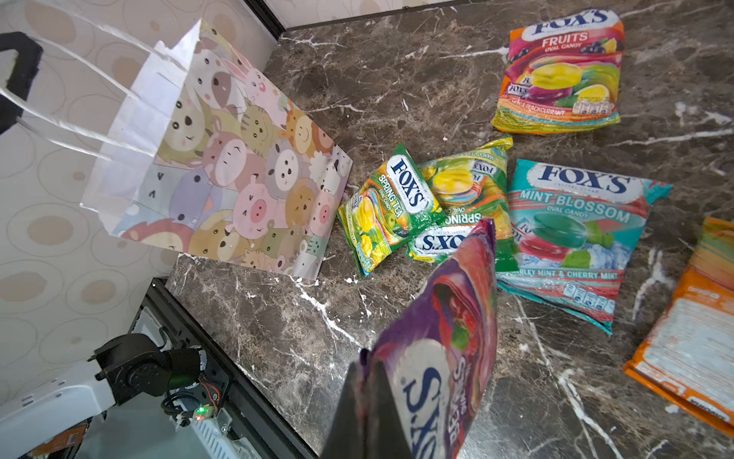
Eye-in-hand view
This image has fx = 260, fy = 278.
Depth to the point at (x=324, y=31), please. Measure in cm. 61.8 cm
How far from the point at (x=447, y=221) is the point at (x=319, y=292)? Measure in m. 0.231 m
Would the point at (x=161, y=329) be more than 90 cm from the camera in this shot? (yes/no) no
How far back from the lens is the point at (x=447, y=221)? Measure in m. 0.326 m
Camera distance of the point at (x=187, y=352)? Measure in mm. 470 mm
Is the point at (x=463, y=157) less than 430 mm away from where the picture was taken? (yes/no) yes
